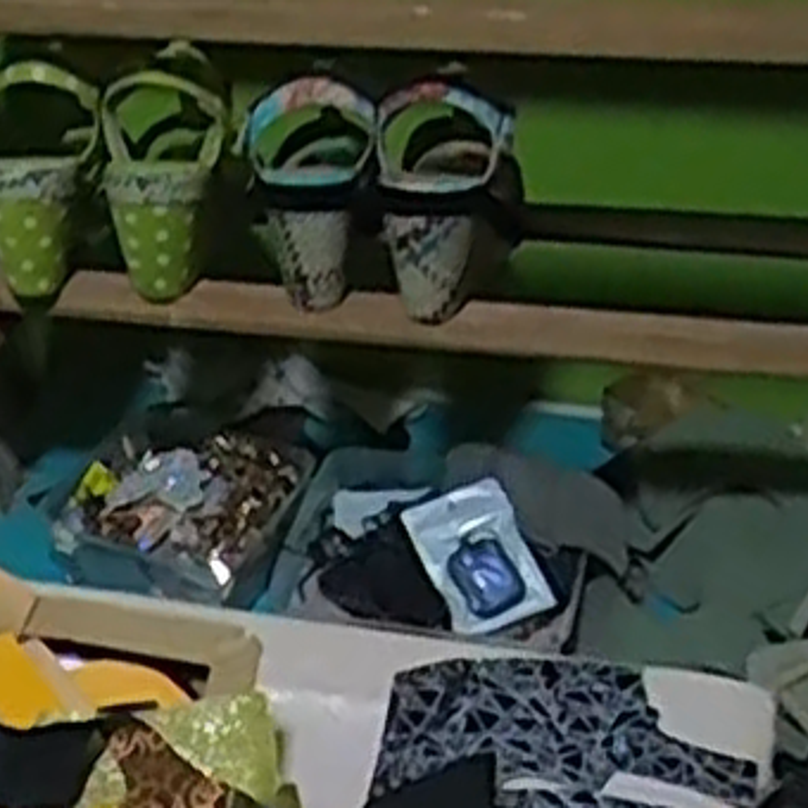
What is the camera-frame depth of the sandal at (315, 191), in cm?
88.7
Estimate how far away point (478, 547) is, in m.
0.974
